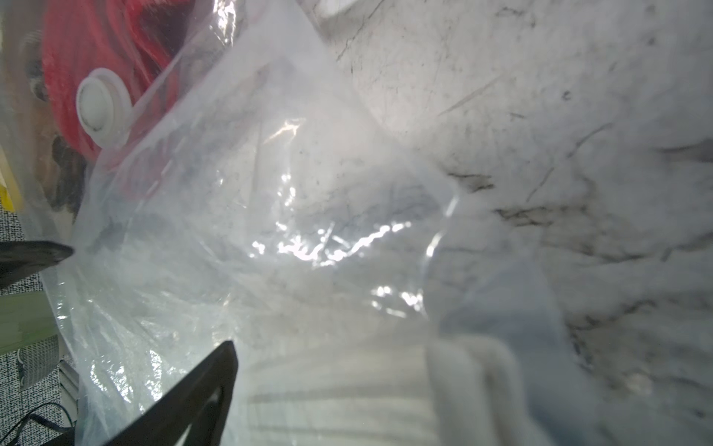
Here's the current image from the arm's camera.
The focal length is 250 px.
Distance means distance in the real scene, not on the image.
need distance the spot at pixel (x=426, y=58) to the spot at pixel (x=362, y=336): about 11.9 cm
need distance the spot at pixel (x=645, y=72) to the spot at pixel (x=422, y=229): about 7.6 cm
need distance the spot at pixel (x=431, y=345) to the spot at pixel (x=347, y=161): about 8.5 cm
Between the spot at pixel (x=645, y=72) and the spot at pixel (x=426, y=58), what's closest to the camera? the spot at pixel (x=645, y=72)
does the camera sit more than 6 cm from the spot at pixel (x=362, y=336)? yes
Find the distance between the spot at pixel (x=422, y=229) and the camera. about 10.5 cm
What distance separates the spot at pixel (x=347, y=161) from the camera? about 12.2 cm
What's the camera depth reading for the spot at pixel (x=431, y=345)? about 10.5 cm
